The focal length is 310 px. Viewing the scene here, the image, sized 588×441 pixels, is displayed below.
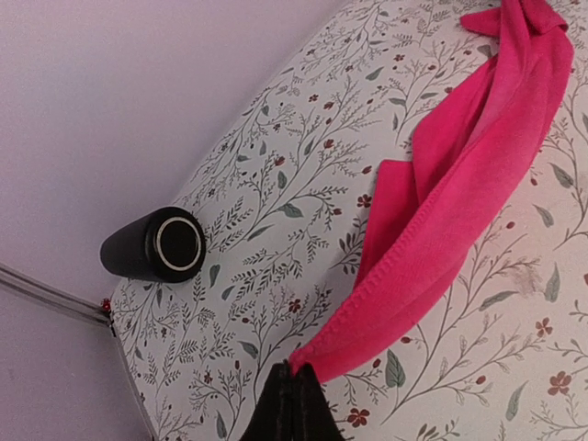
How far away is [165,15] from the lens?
0.401 metres

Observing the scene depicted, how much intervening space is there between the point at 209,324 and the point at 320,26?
58.1 centimetres

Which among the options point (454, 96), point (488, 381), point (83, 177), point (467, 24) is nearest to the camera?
point (488, 381)

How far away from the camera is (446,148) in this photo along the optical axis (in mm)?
276

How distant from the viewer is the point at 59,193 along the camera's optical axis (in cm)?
41.6

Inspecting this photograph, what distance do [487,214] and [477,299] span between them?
74 mm

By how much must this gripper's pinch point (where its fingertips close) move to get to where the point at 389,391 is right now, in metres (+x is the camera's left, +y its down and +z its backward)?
(-0.078, 0.090, -0.124)

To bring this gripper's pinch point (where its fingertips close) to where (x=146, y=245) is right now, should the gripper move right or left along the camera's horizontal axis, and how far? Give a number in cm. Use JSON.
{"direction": "left", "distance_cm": 17.2}

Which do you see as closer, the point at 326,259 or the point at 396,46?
the point at 326,259

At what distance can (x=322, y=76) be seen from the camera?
1.518ft

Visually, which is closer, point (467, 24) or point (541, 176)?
point (541, 176)

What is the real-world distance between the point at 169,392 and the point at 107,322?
296mm

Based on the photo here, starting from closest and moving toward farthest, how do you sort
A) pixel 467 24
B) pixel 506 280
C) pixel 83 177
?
pixel 506 280 → pixel 467 24 → pixel 83 177

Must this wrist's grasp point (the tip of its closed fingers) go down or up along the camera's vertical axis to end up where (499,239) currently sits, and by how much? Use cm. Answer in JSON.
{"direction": "up", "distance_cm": 3.3}

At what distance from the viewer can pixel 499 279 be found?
21.0cm

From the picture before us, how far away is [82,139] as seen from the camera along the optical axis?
1.341 ft

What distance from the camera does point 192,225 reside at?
39.6 centimetres

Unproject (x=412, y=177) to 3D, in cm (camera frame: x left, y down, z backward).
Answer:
(-11.9, -3.8, -29.0)

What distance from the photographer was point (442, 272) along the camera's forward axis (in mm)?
230

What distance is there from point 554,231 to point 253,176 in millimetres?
369

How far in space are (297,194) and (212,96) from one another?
0.276 metres

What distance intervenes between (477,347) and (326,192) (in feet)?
0.735

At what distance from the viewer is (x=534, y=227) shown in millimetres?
208

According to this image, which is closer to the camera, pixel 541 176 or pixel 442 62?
pixel 541 176

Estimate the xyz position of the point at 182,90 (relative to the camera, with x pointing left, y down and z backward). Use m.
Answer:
(0.184, -0.212, -0.478)

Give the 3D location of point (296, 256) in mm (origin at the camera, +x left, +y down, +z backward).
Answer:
(-5, 43, -332)

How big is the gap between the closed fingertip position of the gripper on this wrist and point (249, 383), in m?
0.233
